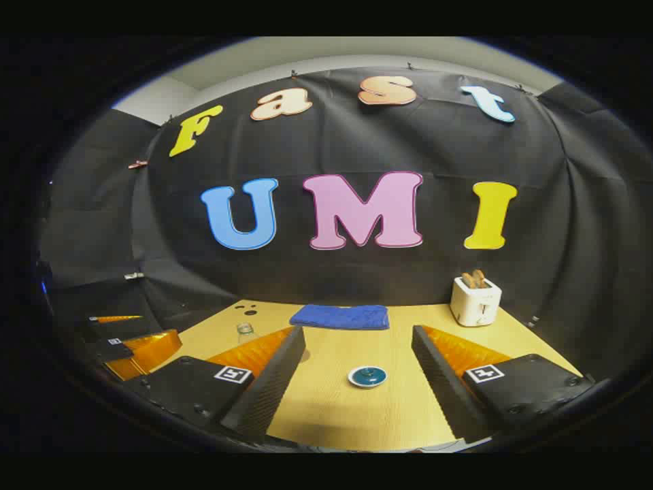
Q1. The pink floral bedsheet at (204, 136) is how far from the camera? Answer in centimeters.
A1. The camera can't see the pink floral bedsheet from here.

Q2. So how far away from us is the spot at pixel (415, 215) in this picture? Answer in centimeters.
A2. About 63 cm from the camera.

Q3. what is distance of the counter at (391, 415) to the camera
Answer in centimeters.
A3. Maybe 27 cm.

